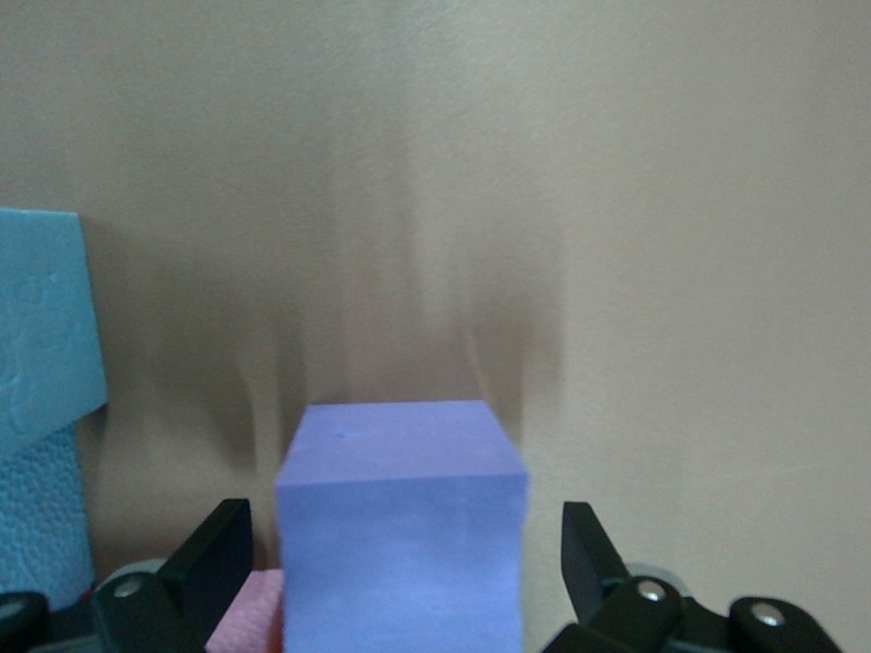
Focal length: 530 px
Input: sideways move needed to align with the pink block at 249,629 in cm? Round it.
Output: Close to 5 cm left.
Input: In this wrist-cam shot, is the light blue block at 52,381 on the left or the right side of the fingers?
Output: Looks like left.
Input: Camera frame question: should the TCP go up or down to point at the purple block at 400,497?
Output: Up from the camera's view.
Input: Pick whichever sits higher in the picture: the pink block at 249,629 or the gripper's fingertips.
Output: In the picture, the gripper's fingertips appear higher than the pink block at 249,629.
